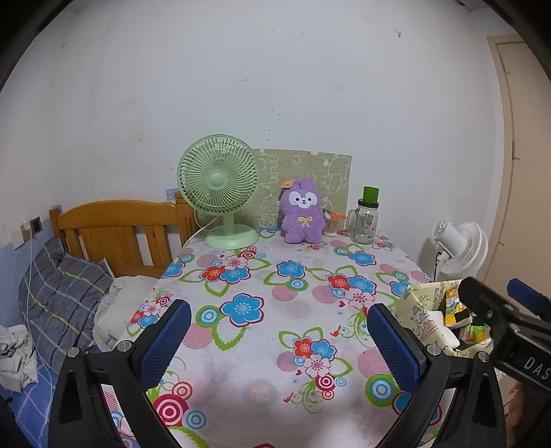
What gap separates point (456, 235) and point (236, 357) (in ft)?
2.945

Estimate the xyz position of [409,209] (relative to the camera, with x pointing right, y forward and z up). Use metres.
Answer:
(0.567, 0.780, 0.135)

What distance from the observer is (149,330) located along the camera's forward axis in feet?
0.252

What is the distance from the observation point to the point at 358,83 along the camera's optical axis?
58.0 cm

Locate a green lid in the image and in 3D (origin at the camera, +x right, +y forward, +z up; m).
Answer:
(371,195), at (0.296, 0.618, 0.144)

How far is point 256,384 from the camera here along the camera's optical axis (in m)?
0.242

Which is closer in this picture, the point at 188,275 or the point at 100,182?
the point at 188,275

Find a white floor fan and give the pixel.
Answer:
(461,248)

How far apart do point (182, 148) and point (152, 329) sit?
746mm

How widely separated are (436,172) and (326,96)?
57.8 centimetres

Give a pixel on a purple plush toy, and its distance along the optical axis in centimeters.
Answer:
[303,215], 64.8 centimeters

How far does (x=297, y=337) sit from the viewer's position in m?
0.326

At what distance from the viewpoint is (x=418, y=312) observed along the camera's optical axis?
241 millimetres

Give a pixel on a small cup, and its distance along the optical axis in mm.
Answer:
(330, 224), 708 mm

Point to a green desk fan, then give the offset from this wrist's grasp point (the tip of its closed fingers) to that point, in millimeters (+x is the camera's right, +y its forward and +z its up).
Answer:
[220, 196], offset (-144, 383, 146)

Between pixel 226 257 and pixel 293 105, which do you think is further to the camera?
pixel 293 105

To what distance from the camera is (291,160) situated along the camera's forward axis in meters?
0.699

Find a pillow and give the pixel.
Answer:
(58, 293)

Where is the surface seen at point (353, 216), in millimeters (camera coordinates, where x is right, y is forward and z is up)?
(270, 721, 85)

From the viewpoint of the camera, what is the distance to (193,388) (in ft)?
0.729

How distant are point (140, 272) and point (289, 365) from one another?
32.50 inches

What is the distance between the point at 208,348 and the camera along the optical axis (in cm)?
29.3

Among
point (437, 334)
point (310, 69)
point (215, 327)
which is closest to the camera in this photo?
point (437, 334)
